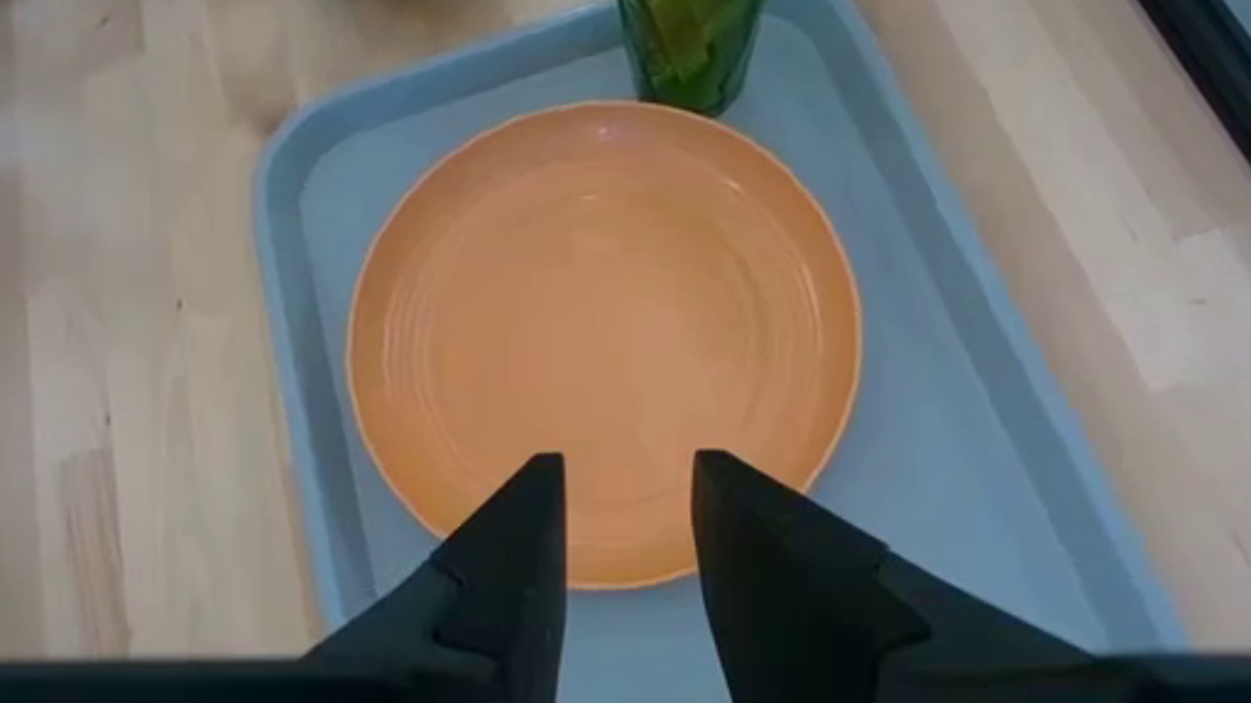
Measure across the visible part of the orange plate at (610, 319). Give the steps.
True span ≈ 24.9 cm
Edges: (372, 247), (841, 433)
Span in pixels = √((841 - 372)² + (433 - 247)²) = 505 px
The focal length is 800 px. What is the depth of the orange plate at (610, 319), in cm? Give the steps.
Distance from the camera = focal length · true span / span in pixels = 800 · 24.9 / 505 = 39.4 cm
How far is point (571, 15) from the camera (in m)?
0.462
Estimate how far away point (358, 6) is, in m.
0.513
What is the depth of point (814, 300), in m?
0.386
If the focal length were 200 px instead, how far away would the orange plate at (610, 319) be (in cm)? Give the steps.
Distance from the camera = focal length · true span / span in pixels = 200 · 24.9 / 505 = 9.9 cm
